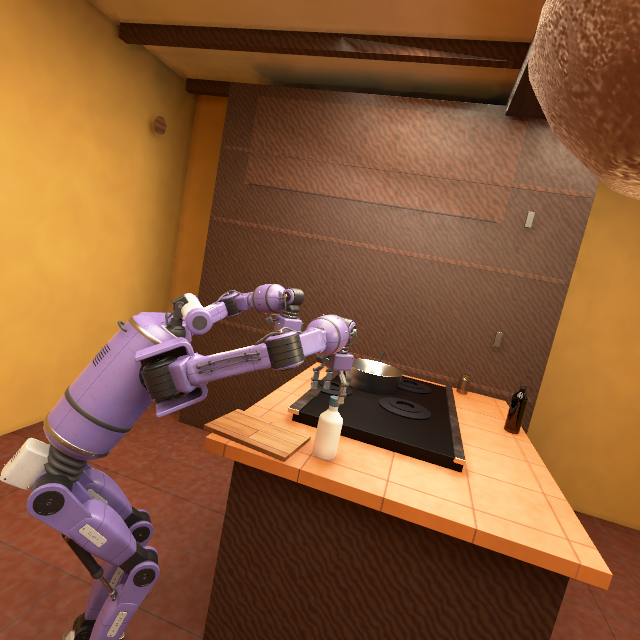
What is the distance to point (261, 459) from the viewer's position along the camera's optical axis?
1.362 m

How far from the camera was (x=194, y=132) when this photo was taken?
391.7cm

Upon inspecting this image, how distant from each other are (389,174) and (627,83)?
7.097 feet

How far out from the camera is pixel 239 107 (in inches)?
120.65

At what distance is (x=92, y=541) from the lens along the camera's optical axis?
1210mm

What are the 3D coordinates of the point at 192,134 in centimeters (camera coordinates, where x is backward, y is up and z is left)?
(-392.5, 181.5, 124.8)

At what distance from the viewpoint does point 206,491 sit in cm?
258.2

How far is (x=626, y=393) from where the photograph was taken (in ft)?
10.215

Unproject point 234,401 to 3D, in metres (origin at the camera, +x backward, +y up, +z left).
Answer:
(-3.295, -0.670, 0.702)

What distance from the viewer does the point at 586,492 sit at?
325.0 cm

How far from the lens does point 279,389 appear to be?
6.760 feet

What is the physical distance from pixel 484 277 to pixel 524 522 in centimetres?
176.2

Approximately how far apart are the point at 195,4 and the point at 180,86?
1308mm

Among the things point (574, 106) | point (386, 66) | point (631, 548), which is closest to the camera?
point (574, 106)

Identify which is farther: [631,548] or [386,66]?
[631,548]

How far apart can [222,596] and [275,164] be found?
2.685m

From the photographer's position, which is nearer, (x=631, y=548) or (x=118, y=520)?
(x=118, y=520)

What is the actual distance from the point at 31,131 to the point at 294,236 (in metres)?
1.769

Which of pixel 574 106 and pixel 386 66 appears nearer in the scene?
pixel 574 106

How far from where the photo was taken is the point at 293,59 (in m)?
2.879

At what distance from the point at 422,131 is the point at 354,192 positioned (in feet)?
1.965

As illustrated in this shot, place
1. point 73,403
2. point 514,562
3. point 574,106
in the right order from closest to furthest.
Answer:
point 574,106
point 73,403
point 514,562

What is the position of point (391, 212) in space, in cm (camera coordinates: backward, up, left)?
(-282.6, 75.7, -50.4)
